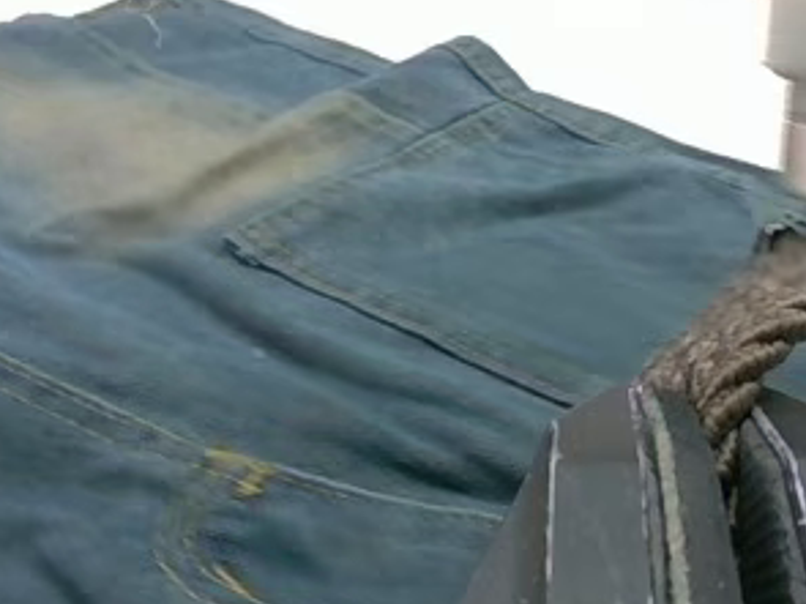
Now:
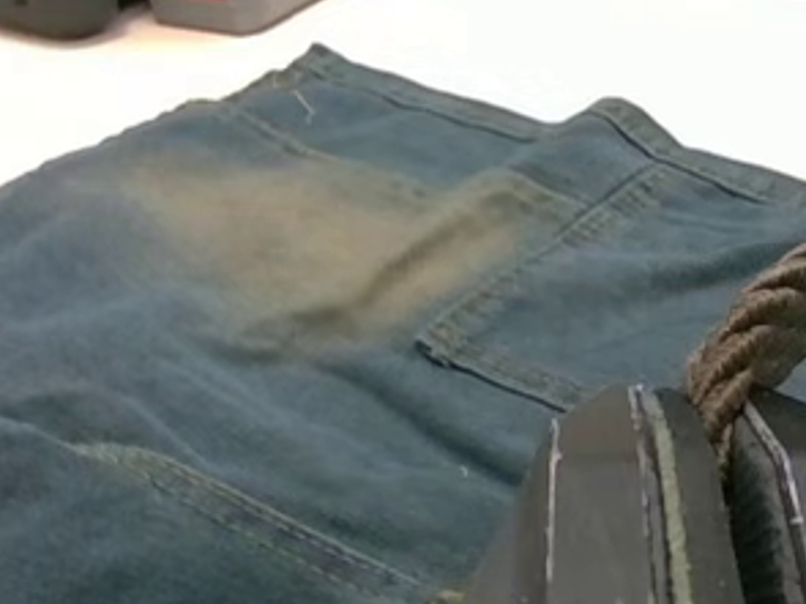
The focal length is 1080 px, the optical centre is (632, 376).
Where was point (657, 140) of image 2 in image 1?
[505, 80]
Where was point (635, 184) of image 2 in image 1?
[476, 117]
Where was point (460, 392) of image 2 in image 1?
[263, 288]
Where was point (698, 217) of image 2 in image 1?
[537, 152]
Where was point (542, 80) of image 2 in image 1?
[410, 30]
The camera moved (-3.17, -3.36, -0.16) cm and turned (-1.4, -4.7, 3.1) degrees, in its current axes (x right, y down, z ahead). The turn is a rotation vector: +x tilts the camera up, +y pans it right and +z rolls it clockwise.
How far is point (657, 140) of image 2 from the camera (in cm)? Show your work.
Same point in image 1: (505, 80)
Lens distortion: small
Without the rotation = (505, 80) rotated by (1.4, 4.7, -3.1) degrees = (577, 59)
Shift in y = 59 - 140 = -81 px
Pixels from centre = 59 - 376 = -317 px
Depth = (focal length · move down - pixels from centre · move ahead) / shift = (1080 · (-3.36) - (-317) · (-0.16)) / (-81) = (-3628.8 - 50.72) / (-81) = -3679.52 / (-81) = 45.4 cm
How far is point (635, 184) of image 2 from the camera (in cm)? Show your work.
Same point in image 1: (476, 117)
Lens distortion: small
Without the rotation = (476, 117) rotated by (1.4, 4.7, -3.1) degrees = (550, 98)
Shift in y = 98 - 184 = -86 px
Pixels from centre = 98 - 376 = -278 px
Depth = (focal length · move down - pixels from centre · move ahead) / shift = (1080 · (-3.36) - (-278) · (-0.16)) / (-86) = (-3628.8 - 44.48) / (-86) = -3673.28 / (-86) = 42.7 cm
